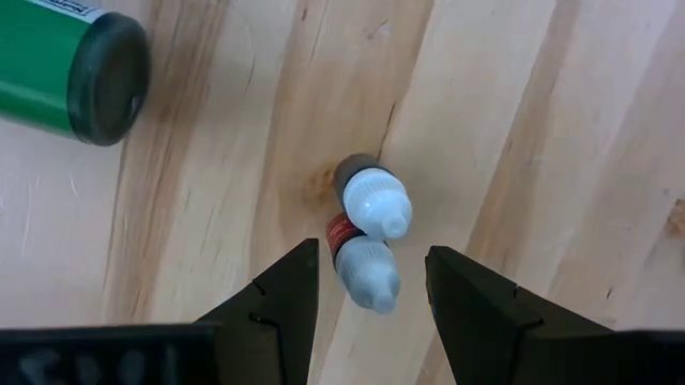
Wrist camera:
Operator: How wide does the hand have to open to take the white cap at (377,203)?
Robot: Somewhere near 1.6 cm.
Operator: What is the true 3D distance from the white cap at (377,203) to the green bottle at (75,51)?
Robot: Around 7.7 cm.
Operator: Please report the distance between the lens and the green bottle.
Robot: The depth is 7.6 cm.
